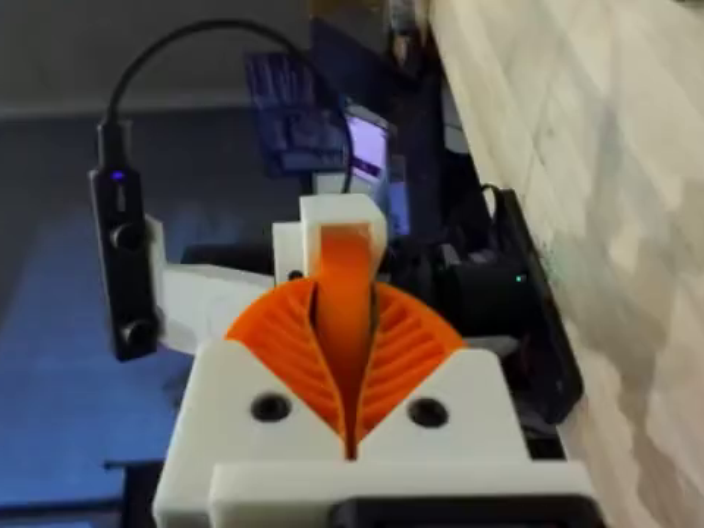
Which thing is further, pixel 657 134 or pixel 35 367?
pixel 35 367

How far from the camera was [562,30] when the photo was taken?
36.0cm

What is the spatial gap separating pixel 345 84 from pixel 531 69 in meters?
0.408

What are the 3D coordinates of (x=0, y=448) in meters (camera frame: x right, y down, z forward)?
(-1.074, 0.563, 1.618)

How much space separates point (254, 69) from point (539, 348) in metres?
1.073

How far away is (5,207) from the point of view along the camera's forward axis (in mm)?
1736

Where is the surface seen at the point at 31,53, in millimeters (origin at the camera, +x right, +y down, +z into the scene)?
(-1047, -689, 1714)

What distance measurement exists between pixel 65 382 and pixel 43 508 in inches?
14.85

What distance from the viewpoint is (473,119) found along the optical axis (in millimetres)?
558

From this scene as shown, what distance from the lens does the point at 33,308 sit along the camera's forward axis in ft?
5.478

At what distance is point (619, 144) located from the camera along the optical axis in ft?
0.986

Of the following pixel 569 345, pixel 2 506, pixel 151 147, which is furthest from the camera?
pixel 151 147

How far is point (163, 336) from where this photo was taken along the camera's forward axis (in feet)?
1.109

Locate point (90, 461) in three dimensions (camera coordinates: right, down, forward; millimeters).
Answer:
(-787, 593, 1599)

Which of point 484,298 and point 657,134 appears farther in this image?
point 484,298

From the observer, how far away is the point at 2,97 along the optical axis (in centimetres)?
177.1

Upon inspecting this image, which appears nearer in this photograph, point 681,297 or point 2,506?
point 681,297

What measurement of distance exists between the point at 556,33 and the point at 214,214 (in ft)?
5.237

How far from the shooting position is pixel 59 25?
1683mm

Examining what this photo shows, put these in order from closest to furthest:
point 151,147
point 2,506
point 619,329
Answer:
1. point 619,329
2. point 2,506
3. point 151,147

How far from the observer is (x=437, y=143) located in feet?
2.269

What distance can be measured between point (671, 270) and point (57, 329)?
5.805ft

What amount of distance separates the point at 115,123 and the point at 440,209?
1.542 ft
